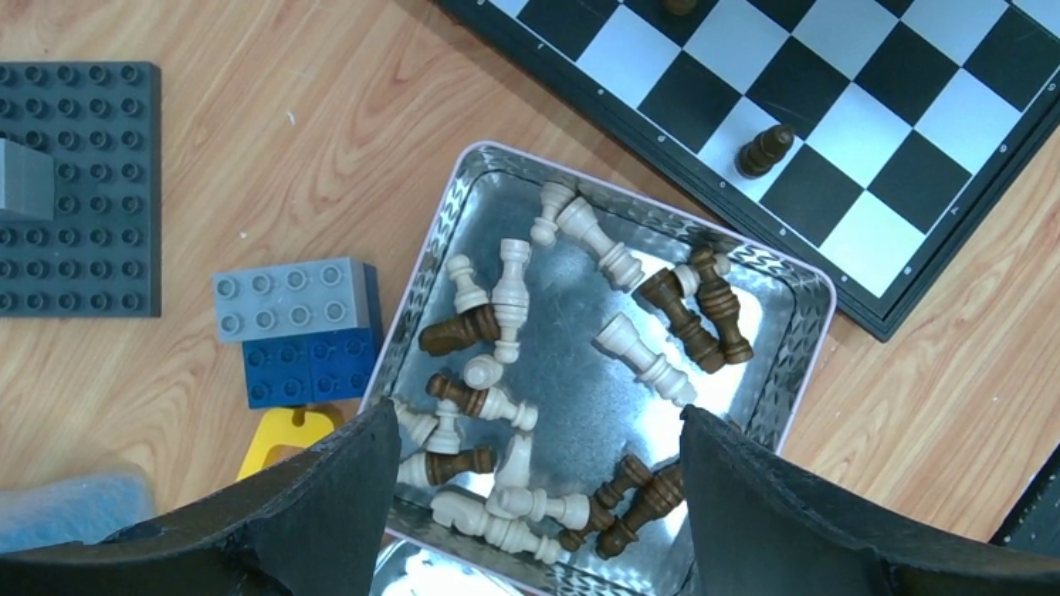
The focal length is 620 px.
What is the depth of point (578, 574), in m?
0.298
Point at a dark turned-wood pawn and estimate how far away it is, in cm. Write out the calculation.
Location: (703, 348)
Edges: (651, 277), (721, 366)
Apparent size = √((721 − 651)² + (366 − 277)²) = 113 px
Physical size ≈ 5.3 cm
Distance from the camera = focal length × physical size ÷ apparent size = 620 × 5.3 ÷ 113 = 29.1 cm
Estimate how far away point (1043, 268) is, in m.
0.299
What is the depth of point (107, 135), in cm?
30.2
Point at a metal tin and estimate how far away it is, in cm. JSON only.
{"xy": [602, 419], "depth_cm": 30.3}
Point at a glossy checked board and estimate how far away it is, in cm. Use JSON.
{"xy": [924, 88], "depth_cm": 28.0}
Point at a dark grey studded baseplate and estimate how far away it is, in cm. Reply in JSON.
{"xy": [71, 266], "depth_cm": 30.4}
